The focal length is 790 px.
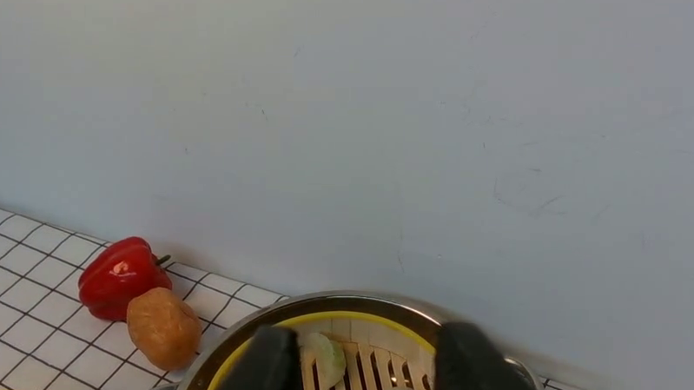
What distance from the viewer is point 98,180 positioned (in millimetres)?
895

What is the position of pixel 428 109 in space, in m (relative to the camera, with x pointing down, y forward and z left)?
(-0.069, 0.632, -0.066)

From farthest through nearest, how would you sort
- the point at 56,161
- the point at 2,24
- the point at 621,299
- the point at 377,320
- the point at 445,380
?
the point at 56,161
the point at 2,24
the point at 377,320
the point at 621,299
the point at 445,380

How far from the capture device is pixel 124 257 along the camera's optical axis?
822mm

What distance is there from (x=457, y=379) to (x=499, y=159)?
1.794 ft

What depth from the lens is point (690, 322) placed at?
645 millimetres

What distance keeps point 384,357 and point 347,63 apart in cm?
25.9

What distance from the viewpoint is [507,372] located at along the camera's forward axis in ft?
0.32

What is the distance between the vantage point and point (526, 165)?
624 mm

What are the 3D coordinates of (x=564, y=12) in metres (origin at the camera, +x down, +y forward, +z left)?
(-0.124, 0.535, -0.147)

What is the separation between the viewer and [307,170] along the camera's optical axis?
0.73 meters

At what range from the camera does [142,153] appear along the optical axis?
0.83 m

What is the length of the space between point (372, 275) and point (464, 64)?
270 millimetres

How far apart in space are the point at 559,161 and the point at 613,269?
0.11m

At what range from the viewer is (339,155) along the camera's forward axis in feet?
2.31

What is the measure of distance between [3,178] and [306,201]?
45.2 cm

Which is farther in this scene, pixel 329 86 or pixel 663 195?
pixel 329 86

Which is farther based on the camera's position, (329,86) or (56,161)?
(56,161)

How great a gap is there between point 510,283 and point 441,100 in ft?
0.63

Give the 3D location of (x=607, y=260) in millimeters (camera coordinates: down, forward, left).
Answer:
(53, 645, -212)

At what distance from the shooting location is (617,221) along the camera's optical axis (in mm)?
619

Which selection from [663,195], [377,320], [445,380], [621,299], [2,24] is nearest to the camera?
[445,380]

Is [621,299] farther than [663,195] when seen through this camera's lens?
Yes
